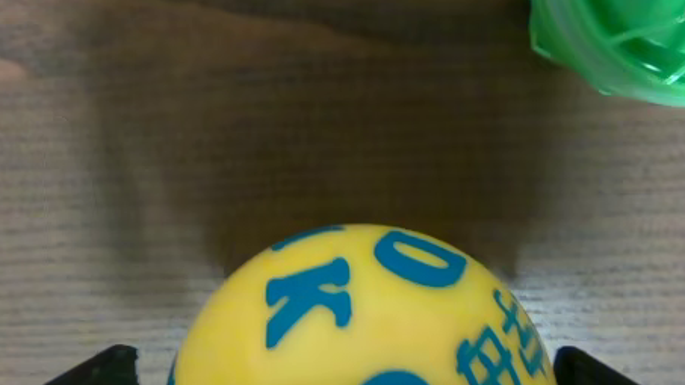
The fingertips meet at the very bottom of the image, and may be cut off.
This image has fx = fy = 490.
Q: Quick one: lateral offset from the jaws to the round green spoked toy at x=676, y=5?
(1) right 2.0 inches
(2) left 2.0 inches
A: (1) right 2.0 inches
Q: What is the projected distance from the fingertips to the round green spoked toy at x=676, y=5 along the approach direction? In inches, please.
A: 0.3 inches
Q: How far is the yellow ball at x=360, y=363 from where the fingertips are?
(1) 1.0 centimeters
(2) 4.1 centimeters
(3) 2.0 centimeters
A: (2) 4.1 centimeters
